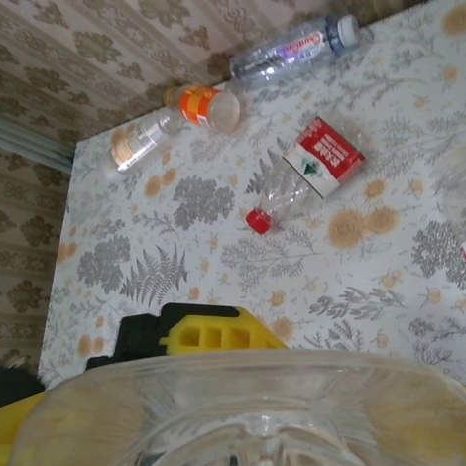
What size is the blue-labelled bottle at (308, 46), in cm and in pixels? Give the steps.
True size ≈ 18.3 cm
Opposite edges: (231, 73), (359, 29)
Size in pixels = √((359 - 231)² + (73 - 29)²) = 135 px
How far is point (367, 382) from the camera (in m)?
0.078
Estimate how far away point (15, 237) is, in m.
0.803
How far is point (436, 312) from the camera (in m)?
0.376
